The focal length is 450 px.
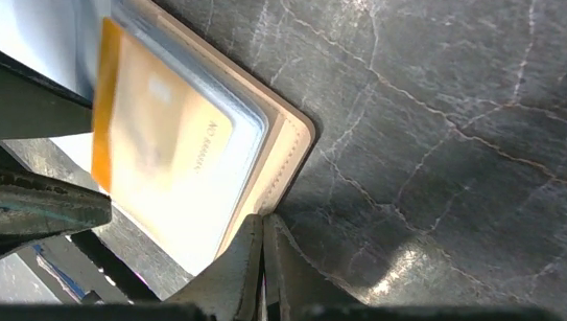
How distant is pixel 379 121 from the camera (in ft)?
0.360

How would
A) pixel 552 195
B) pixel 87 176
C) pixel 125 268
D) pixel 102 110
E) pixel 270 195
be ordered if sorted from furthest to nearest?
pixel 125 268, pixel 87 176, pixel 102 110, pixel 270 195, pixel 552 195

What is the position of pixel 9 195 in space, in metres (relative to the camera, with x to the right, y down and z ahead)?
(-0.075, 0.010, 0.121)

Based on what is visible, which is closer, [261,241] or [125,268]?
[261,241]

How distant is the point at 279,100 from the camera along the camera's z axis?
0.122 metres

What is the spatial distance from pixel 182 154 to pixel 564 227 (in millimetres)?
111

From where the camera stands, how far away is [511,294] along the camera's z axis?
11.1 cm

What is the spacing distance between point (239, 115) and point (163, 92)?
31 mm

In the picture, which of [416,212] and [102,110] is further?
[102,110]

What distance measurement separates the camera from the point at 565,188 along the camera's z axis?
91mm

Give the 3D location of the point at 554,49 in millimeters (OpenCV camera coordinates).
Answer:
(48, -20, 81)

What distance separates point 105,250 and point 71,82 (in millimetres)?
135

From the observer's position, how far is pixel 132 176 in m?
0.178

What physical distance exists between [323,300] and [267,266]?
0.92 inches

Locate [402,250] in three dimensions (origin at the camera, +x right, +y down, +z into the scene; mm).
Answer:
(33, 25, 125)

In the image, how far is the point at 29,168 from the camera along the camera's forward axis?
0.890 ft

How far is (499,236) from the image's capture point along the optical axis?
10.5cm

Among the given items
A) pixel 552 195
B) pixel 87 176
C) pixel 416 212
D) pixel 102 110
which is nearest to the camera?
pixel 552 195

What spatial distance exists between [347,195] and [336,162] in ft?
0.033

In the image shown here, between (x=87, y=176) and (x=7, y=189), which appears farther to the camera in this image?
(x=87, y=176)

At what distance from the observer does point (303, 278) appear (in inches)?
3.54

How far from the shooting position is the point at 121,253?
9.83 inches
